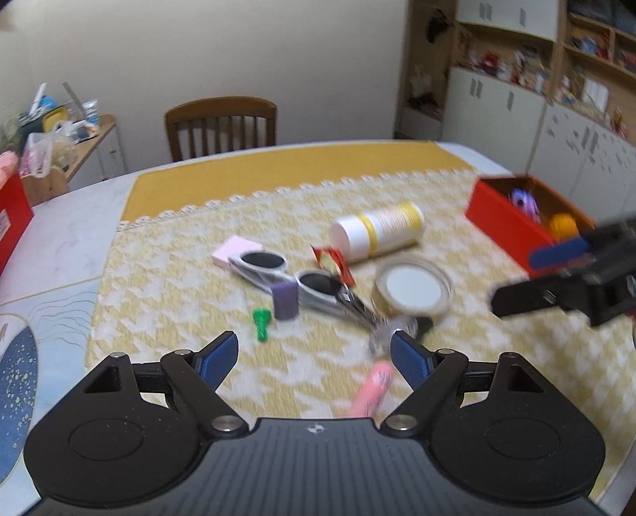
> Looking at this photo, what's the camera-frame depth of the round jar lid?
0.261 metres.
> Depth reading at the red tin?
0.329 metres.
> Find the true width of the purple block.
0.022 metres.
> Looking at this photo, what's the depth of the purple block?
0.243 metres.
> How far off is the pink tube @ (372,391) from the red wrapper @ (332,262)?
0.128 metres.
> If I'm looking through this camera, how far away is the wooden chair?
1.031 metres.
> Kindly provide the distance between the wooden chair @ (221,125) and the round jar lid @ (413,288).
1.057 metres.
